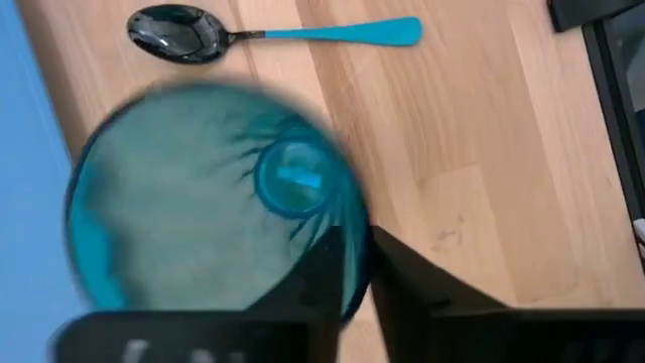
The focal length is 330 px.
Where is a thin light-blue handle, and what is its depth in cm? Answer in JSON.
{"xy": [397, 31], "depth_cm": 22.9}
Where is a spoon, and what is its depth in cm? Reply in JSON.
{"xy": [175, 31], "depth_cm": 22.8}
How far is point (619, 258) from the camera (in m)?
0.232
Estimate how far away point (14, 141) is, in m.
0.261
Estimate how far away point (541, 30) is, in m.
0.222
